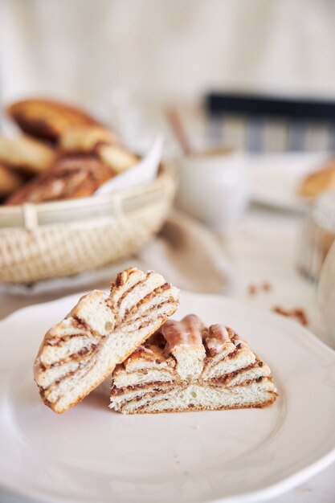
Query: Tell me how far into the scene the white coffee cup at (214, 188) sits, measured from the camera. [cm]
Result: Roughly 97.4 centimetres
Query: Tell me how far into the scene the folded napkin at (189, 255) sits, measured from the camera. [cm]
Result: Roughly 89.4 centimetres
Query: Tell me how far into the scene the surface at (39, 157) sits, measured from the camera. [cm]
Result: Roughly 87.6 centimetres
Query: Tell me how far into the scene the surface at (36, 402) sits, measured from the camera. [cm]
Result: Roughly 65.3 centimetres
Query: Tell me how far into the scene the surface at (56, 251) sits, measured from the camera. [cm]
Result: Roughly 79.5 centimetres
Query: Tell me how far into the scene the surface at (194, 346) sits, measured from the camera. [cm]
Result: Roughly 65.5 centimetres
